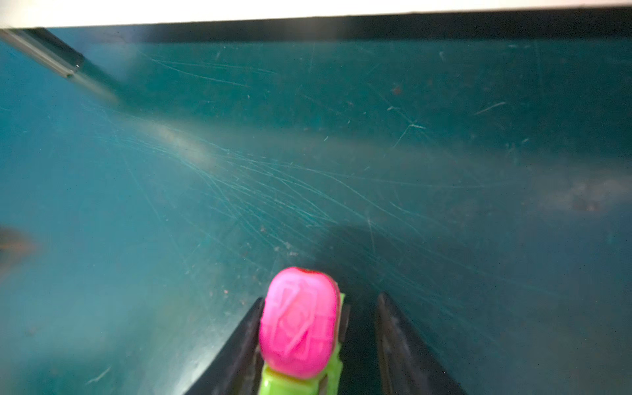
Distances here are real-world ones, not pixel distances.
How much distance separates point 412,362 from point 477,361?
1.62 inches

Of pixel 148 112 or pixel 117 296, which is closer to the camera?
pixel 117 296

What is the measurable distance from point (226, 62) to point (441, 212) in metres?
0.168

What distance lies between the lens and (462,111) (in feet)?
0.379

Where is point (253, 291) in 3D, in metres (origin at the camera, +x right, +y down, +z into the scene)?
(-0.032, 0.052, 0.111)

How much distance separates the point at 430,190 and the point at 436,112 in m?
0.041

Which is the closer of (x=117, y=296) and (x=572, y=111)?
(x=572, y=111)

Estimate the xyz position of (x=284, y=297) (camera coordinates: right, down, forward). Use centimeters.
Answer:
(-1.1, 3.6, 7.4)

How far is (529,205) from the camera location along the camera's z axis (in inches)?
3.82

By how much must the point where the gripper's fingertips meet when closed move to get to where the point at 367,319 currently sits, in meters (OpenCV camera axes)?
(0.023, 0.006, 0.003)

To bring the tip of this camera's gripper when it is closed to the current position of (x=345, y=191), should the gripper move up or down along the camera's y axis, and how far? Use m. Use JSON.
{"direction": "up", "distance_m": 0.045}

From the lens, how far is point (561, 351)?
0.268 ft

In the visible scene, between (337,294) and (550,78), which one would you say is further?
(550,78)

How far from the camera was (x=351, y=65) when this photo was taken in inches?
5.46

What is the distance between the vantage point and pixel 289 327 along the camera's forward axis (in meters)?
0.070

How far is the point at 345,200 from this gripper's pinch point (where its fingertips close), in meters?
0.048

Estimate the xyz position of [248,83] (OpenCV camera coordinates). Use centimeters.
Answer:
(-4.7, -6.3, 15.2)

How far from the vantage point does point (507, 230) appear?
0.096 meters

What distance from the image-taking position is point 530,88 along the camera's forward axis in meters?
0.111

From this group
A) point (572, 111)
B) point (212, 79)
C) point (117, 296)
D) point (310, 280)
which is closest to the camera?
point (310, 280)

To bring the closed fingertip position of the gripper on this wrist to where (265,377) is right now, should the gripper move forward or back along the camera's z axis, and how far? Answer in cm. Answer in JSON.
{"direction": "back", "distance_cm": 2.2}

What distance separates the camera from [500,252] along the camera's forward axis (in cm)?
9.4

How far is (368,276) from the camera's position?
0.102 m

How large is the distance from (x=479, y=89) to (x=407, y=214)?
7.4 centimetres

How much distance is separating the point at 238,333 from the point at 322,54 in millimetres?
148

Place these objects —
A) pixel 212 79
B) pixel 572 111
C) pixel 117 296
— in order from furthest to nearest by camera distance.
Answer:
pixel 212 79, pixel 117 296, pixel 572 111
